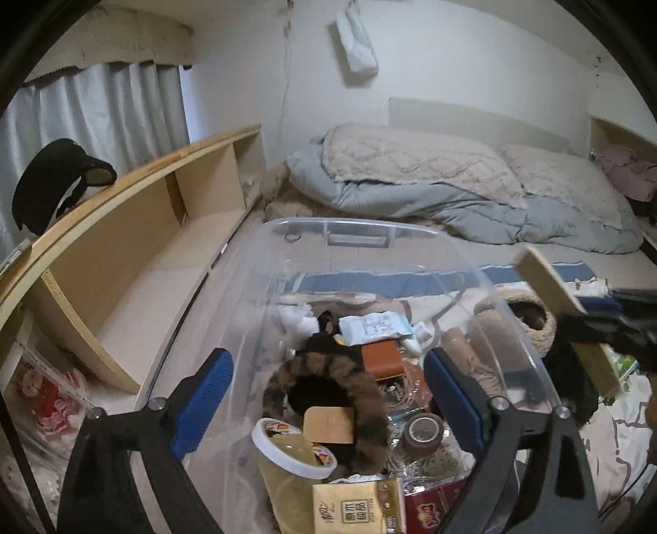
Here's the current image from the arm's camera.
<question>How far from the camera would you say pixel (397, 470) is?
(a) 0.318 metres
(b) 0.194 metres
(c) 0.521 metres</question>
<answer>(b)</answer>
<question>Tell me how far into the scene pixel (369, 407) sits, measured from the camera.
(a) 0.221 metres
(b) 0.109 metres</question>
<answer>(a)</answer>
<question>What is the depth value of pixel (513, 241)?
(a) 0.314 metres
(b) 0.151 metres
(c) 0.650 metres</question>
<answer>(c)</answer>
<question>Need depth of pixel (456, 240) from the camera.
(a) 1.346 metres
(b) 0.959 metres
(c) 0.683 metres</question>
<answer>(c)</answer>
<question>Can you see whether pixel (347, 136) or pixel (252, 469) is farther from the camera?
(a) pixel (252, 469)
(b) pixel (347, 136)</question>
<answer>(b)</answer>
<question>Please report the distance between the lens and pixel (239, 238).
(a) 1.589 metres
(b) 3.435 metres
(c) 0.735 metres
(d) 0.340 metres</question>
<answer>(c)</answer>
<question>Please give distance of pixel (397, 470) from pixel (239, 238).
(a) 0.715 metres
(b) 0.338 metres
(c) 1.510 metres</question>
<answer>(a)</answer>
